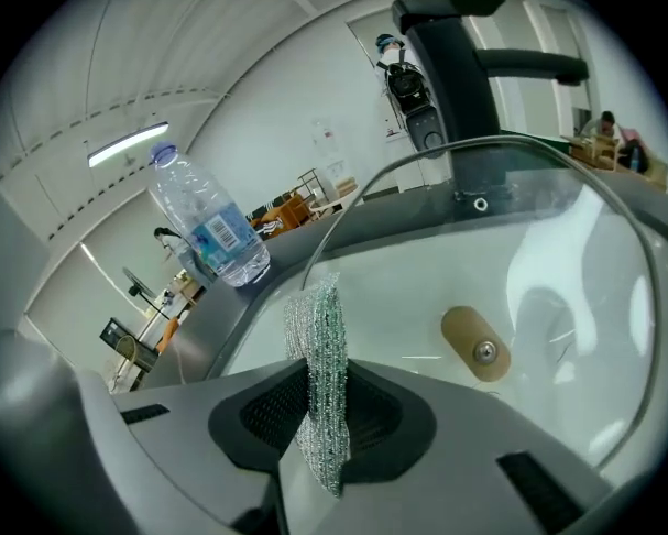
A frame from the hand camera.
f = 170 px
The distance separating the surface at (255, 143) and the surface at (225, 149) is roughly 0.71m.
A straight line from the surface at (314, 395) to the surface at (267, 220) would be 2.94m long.
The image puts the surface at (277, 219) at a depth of 2.48m.
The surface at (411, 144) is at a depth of 1.48m.
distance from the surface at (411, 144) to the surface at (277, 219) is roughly 2.05m
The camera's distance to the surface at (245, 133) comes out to 2.13m.
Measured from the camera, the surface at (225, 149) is 2.34m away.
